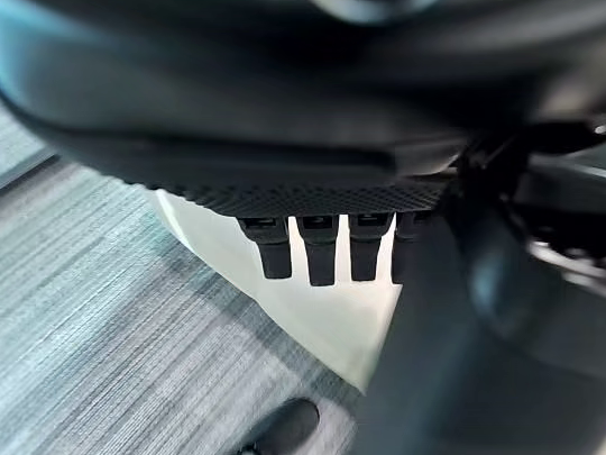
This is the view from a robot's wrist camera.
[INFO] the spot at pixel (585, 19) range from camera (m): 0.038
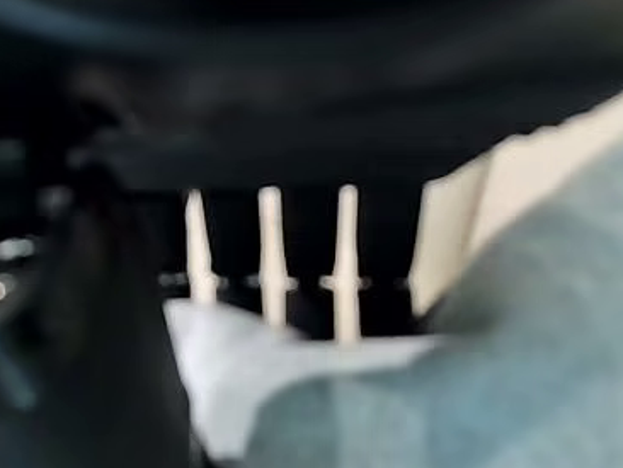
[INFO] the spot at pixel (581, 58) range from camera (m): 0.061
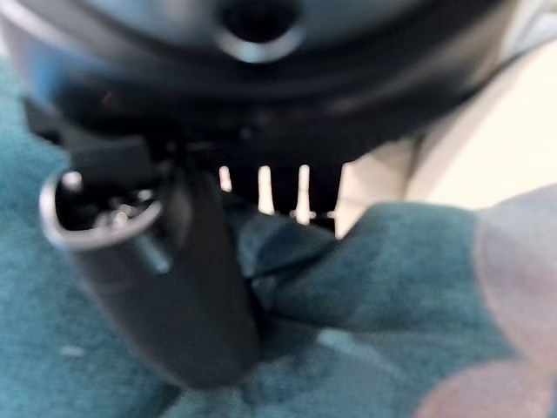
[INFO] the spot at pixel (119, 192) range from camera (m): 0.064
